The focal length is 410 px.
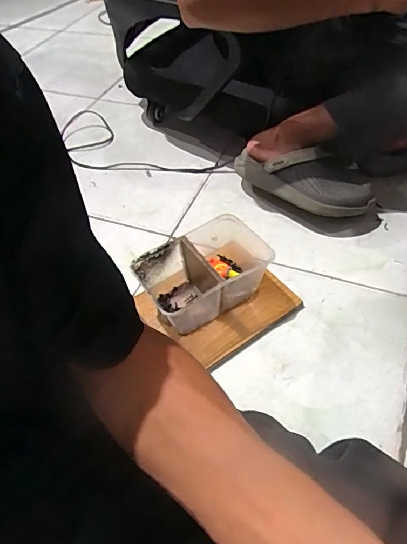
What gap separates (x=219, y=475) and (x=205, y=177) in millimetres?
648

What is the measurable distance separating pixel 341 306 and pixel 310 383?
12.8cm

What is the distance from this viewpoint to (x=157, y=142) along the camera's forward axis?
891 millimetres

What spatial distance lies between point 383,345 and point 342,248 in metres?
0.176

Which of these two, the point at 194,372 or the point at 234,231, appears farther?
the point at 234,231

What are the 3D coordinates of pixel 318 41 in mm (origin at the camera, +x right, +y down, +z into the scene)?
(188, -374, 667)

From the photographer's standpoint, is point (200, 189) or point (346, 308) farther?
point (200, 189)

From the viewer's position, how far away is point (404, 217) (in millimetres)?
693

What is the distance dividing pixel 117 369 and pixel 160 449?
77 millimetres

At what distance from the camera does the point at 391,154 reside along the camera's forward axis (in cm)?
72.2

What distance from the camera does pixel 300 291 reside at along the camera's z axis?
24.20 inches

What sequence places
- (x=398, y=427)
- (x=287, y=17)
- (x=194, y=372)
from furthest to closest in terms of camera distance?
1. (x=287, y=17)
2. (x=398, y=427)
3. (x=194, y=372)

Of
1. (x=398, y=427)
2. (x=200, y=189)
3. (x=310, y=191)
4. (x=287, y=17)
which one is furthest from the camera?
(x=200, y=189)

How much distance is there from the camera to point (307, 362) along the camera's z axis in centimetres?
54.1

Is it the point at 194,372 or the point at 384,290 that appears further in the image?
the point at 384,290

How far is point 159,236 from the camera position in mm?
714

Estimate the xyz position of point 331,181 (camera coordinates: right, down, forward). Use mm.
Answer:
(206, -145, 659)

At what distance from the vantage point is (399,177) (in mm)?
751

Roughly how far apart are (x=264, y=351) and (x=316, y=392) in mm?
84

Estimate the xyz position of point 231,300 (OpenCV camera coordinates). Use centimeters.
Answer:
(3.9, 4.0, 57.7)

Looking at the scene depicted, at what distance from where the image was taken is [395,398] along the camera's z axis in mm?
500

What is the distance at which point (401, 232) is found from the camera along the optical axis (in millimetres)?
675

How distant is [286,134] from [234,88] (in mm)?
147
